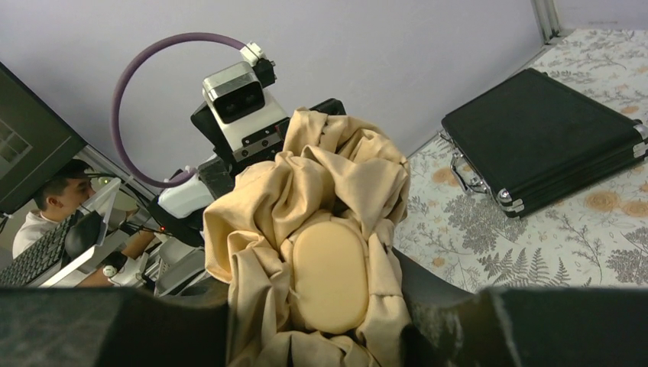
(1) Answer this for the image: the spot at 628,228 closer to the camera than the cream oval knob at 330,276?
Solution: No
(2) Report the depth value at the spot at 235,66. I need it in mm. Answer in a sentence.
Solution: From the viewpoint of this photo, the spot at 235,66 is 258 mm away.
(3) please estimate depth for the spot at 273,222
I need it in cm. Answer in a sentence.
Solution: The spot at 273,222 lies at roughly 9.2 cm from the camera.
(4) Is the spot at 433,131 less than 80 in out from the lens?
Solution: Yes
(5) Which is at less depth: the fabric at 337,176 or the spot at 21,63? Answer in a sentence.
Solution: Measured from the camera, the closer of the fabric at 337,176 and the spot at 21,63 is the fabric at 337,176.
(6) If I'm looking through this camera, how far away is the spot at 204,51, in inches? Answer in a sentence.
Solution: Measured from the camera, the spot at 204,51 is 26.3 in away.
